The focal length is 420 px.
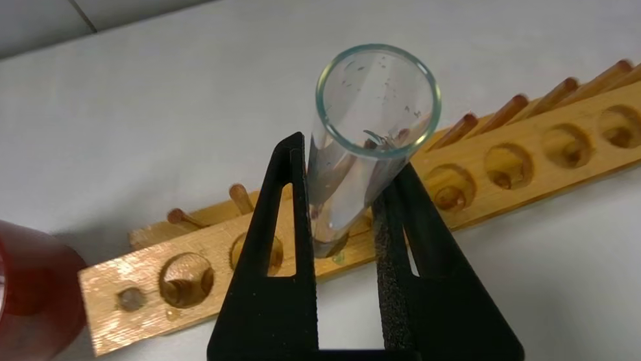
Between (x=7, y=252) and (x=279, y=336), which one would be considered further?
(x=7, y=252)

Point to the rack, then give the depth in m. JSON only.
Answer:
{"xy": [538, 159], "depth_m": 0.194}

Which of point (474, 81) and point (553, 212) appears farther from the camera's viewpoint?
point (474, 81)

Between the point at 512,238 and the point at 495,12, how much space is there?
17.1 centimetres

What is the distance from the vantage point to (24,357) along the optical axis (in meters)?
0.192

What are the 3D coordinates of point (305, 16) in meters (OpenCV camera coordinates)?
(-0.012, -0.123, 0.309)

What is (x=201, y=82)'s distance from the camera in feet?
0.954

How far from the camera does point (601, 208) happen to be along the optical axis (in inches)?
10.98

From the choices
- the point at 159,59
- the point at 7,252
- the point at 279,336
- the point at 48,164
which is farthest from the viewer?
the point at 159,59

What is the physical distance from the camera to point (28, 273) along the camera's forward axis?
0.603 feet

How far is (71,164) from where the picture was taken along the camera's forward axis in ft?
0.890

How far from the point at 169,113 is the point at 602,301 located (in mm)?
301

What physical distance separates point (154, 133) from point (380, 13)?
18.7 centimetres

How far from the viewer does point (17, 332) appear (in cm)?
17.6

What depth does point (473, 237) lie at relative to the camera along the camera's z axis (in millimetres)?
270

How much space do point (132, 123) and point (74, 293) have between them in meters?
0.115

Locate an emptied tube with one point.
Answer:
[367, 132]

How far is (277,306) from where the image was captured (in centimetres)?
7.7

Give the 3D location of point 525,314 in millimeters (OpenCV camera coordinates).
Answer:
(123, 80, 260)
